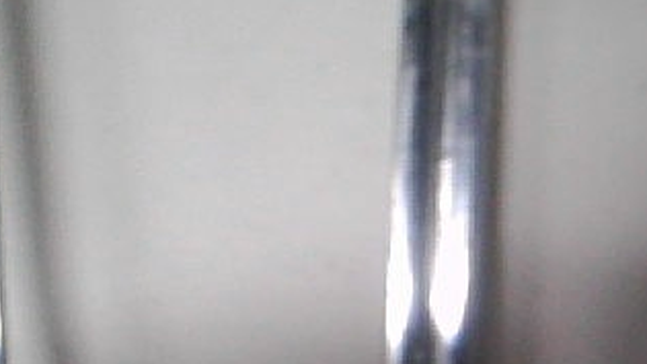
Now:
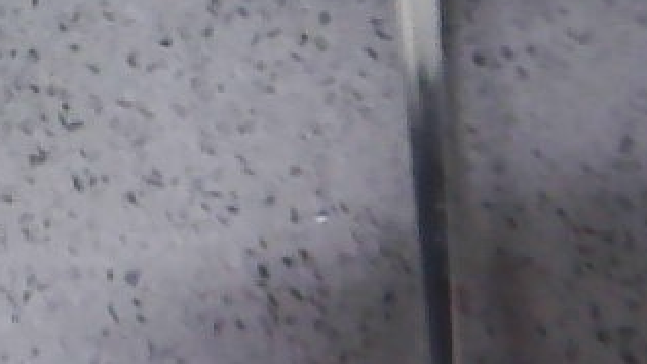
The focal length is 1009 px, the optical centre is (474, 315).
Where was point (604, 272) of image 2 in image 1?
out of view
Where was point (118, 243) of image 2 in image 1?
out of view
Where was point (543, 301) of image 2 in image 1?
out of view
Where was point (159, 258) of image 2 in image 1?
out of view
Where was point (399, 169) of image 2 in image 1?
out of view
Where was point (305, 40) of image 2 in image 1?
out of view
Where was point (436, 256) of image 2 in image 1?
out of view
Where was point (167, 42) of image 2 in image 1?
out of view
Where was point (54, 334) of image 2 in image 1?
out of view
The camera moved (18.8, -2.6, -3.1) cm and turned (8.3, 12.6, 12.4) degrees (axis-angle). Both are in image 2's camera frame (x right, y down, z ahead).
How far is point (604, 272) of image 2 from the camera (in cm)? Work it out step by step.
Match in image 1: out of view, so can't triangulate
Estimated depth ~ 18.9 cm
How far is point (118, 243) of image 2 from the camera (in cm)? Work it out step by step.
Match in image 1: out of view, so can't triangulate
Estimated depth ~ 17.6 cm
